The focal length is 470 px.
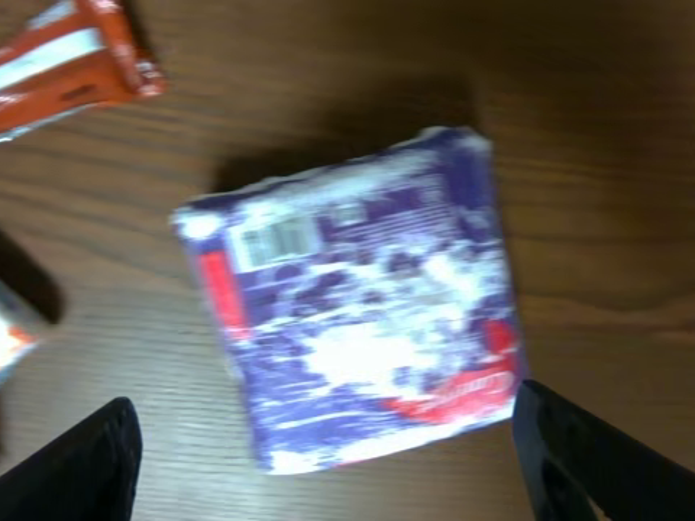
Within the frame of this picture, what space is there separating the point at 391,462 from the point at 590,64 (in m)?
0.23

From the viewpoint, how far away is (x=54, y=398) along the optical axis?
23.6 cm

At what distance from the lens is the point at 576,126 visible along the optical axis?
246 mm

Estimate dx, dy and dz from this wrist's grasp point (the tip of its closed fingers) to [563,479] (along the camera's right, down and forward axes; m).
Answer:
(0.044, 0.003, -0.012)

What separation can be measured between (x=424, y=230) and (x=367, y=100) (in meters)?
0.08

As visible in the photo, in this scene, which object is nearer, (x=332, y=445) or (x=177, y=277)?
(x=332, y=445)

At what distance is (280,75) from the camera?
8.88 inches

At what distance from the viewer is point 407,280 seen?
189 mm

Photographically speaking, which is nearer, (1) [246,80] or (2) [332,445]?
(2) [332,445]

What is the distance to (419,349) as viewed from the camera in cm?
19.4

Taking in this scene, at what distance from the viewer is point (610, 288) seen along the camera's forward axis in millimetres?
262

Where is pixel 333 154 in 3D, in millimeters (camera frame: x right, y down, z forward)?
(-7, -53, 234)

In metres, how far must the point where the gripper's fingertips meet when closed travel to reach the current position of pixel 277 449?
0.11

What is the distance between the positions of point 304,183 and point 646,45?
0.19 metres

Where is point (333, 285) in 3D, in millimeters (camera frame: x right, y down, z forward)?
(-6, 10, 186)

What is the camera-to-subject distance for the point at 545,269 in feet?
0.84

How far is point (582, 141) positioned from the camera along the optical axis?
0.813 ft

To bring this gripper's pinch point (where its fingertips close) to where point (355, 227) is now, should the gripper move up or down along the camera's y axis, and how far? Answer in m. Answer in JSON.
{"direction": "up", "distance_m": 0.047}

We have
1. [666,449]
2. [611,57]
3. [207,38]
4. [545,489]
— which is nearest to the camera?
[545,489]

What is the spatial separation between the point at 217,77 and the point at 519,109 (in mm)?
150

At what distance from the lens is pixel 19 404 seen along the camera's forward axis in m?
0.23

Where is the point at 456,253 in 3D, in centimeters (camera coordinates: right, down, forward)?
(4.3, -0.3, 19.2)

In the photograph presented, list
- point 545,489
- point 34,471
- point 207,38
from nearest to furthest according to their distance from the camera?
point 34,471, point 545,489, point 207,38

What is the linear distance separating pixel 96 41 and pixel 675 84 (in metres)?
0.28

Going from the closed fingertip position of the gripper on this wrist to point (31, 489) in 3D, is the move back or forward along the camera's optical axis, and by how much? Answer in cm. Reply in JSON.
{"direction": "back", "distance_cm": 3.8}

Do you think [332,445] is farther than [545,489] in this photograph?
Yes

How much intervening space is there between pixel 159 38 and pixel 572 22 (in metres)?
0.20
